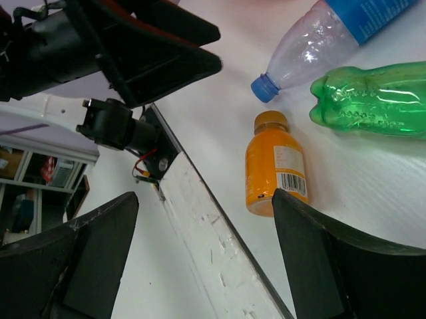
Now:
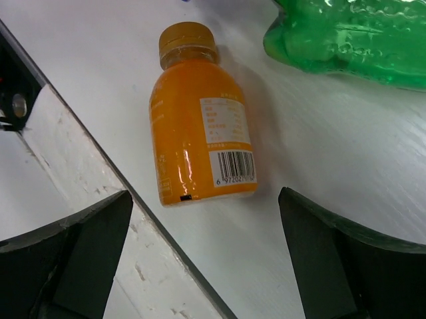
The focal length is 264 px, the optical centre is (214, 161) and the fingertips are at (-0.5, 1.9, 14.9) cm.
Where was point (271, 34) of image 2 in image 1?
[314, 110]
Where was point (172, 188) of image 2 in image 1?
[254, 192]
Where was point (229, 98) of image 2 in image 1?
[291, 147]
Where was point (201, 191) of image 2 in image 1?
[270, 192]
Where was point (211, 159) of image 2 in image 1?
[277, 176]
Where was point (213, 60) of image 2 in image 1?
[286, 130]
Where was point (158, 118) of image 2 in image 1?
[250, 157]
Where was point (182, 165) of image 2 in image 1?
[260, 179]
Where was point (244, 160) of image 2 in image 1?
[297, 180]
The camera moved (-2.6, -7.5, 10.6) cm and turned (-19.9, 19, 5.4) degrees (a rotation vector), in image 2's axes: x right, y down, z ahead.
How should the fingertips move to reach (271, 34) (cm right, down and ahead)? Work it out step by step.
In image 1: (314, 110)
Lens distortion: small
Corrected for the turn = (314, 110) rotated by (19.9, -19, -5.4) degrees = (218, 4)
Shift in x = 218 - 271 = -53 px
Pixels from centre = 218 - 214 = 4 px
Depth = (focal length * move right - pixels from centre * move ahead) / shift = (264 * (-2.6) - 4 * 10.6) / (-53) = (-686.4 - 42.4) / (-53) = -728.8 / (-53) = 13.8 cm
Right of the camera = (x - centre x) * depth / focal length = (271 - 214) * 13.8 / 264 = 3.0 cm
Down from the camera = (y - centre y) * depth / focal length = (34 - 161) * 13.8 / 264 = -6.6 cm
Offset = (right, down, depth) - fingertips = (3.0, -6.6, 13.8) - (-0.5, 1.9, 14.9) = (3.5, -8.5, -1.1) cm
Would closing now pinch that exact spot? no
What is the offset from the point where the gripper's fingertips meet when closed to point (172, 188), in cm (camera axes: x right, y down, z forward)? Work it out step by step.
In image 1: (254, 192)
Lens distortion: small
Corrected for the turn = (254, 192) rotated by (19.9, -19, -5.4) degrees = (163, 98)
Shift in y = 98 - 188 = -90 px
Pixels from centre = 98 - 161 = -63 px
Depth = (focal length * move down - pixels from centre * move ahead) / shift = (264 * (-7.5) - (-63) * 10.6) / (-90) = (-1980 - (-667.8)) / (-90) = -1312.2 / (-90) = 14.6 cm
Right of the camera = (x - centre x) * depth / focal length = (172 - 214) * 14.6 / 264 = -2.3 cm
Down from the camera = (y - centre y) * depth / focal length = (188 - 161) * 14.6 / 264 = 1.5 cm
Offset = (right, down, depth) - fingertips = (-2.3, 1.5, 14.6) - (-0.5, 1.9, 14.9) = (-1.8, -0.4, -0.3) cm
Would closing now pinch that exact spot? yes
